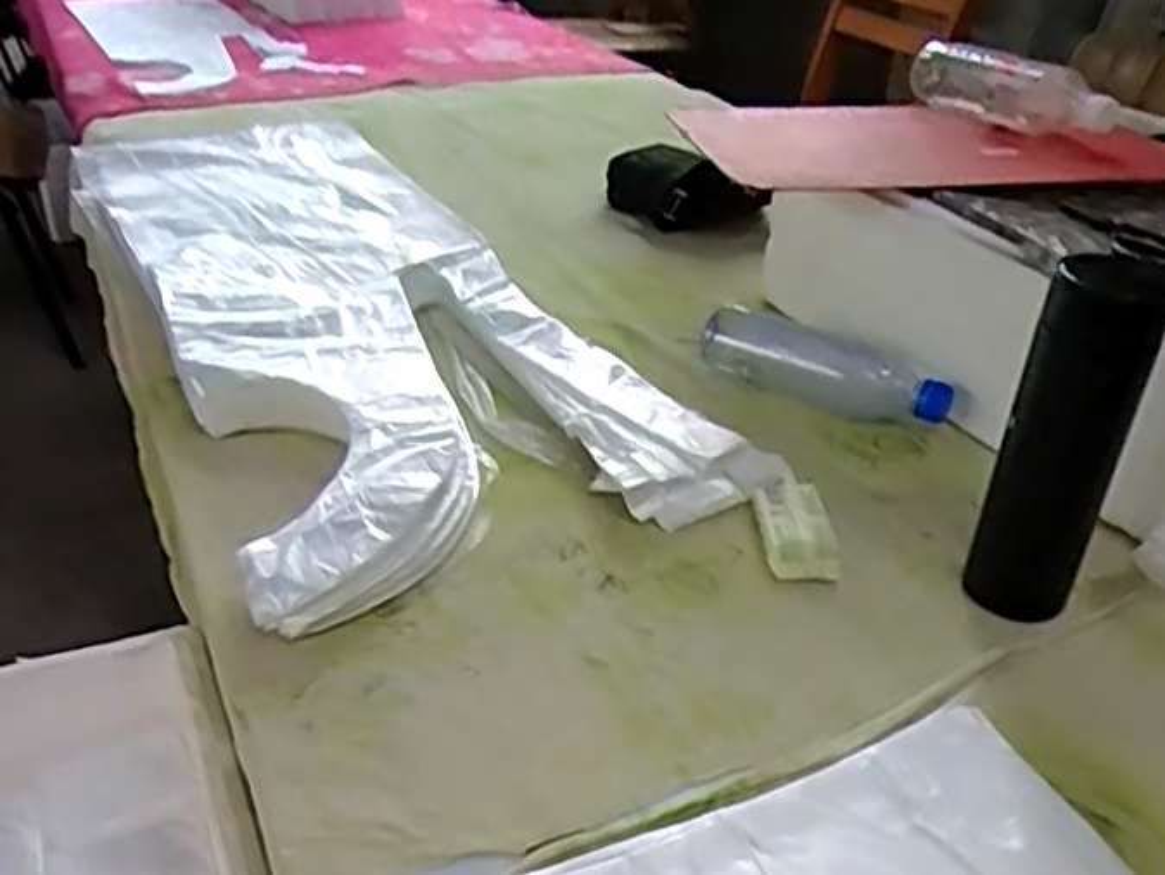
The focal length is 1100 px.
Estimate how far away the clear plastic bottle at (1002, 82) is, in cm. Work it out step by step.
Endpoints: (909, 68), (1119, 120)
True span ≈ 21.4 cm
Span in pixels = √((1119 - 909)² + (120 - 68)²) = 216 px
Depth = focal length × true span / span in pixels = 1100 × 21.4 / 216 = 109.0 cm
